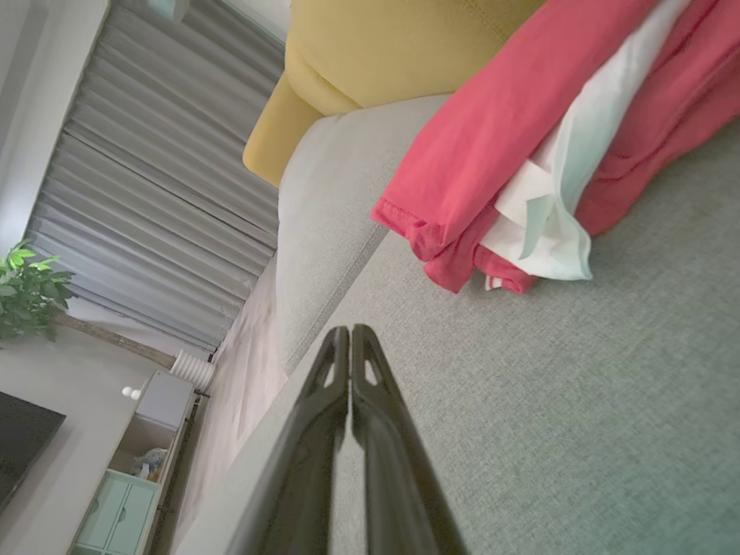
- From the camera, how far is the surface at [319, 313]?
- It's 63.0 cm away.
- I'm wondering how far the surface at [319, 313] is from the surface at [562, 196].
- 50.6 cm or so.
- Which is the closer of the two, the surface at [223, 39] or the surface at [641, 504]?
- The closer one is the surface at [641, 504].
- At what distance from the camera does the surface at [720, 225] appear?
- I'd say 14.1 cm.
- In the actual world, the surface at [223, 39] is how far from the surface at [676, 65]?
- approx 376.0 cm
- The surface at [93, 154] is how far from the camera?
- Roughly 320.4 cm.
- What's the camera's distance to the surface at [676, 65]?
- Roughly 15.3 cm from the viewpoint.
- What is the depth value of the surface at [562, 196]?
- Roughly 15.8 cm from the viewpoint.
